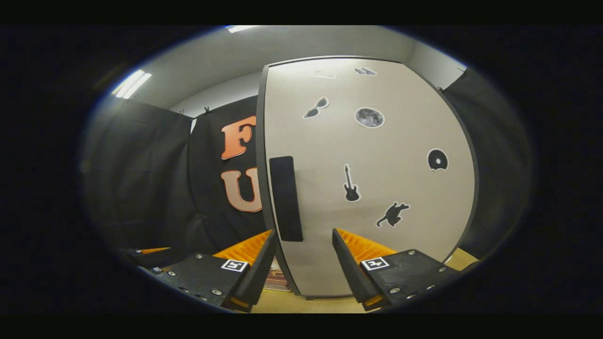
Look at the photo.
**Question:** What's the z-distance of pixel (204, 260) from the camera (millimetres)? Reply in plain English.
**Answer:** The distance from the camera to pixel (204, 260) is 63 mm.

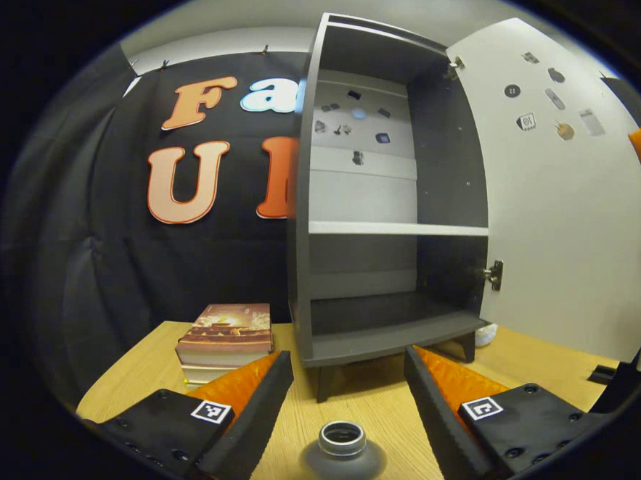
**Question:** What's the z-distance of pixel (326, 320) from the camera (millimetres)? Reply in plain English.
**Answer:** The distance from the camera to pixel (326, 320) is 441 mm.

